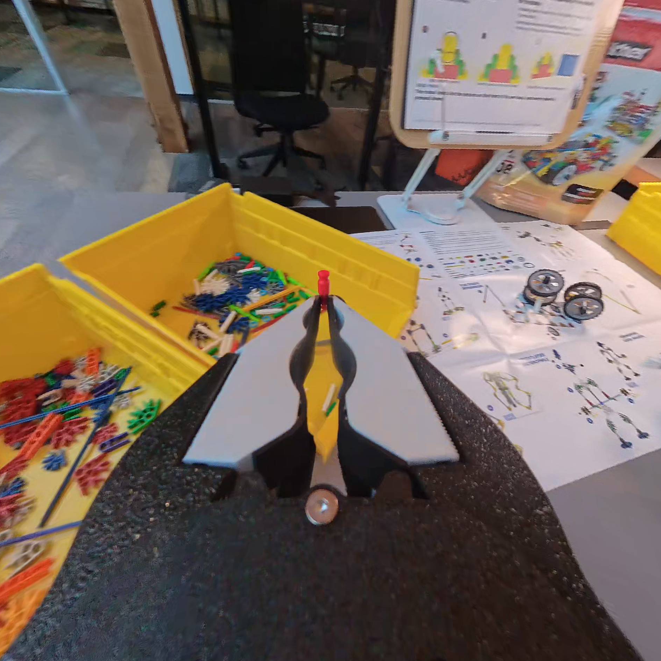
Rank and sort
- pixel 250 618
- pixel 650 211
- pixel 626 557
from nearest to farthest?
pixel 250 618, pixel 626 557, pixel 650 211

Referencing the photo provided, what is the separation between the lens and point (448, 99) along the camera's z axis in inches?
15.46

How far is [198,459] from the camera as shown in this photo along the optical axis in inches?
2.52

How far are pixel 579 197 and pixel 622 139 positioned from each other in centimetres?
10.0

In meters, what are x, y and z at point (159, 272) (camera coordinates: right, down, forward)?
(-0.209, -0.071, 0.340)

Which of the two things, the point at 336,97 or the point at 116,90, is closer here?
the point at 116,90

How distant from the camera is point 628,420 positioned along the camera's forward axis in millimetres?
332

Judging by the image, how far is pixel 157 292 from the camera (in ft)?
1.145

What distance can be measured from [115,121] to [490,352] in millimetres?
3457

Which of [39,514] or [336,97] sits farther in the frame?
[336,97]

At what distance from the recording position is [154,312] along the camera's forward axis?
348 mm

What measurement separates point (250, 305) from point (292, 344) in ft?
0.903

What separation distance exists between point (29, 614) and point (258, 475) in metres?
0.269

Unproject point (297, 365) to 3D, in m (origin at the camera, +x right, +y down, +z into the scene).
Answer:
(-0.012, 0.012, 0.095)

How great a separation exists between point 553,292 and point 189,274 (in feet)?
1.675

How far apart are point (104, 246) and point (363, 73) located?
5086mm

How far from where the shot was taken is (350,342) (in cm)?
10.3

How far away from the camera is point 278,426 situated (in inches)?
2.81

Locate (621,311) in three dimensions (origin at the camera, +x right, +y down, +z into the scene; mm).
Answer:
(463, -31, 451)

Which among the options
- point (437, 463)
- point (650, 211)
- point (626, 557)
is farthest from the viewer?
point (650, 211)

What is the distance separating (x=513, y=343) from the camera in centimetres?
38.8

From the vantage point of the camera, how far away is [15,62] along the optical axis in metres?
3.082
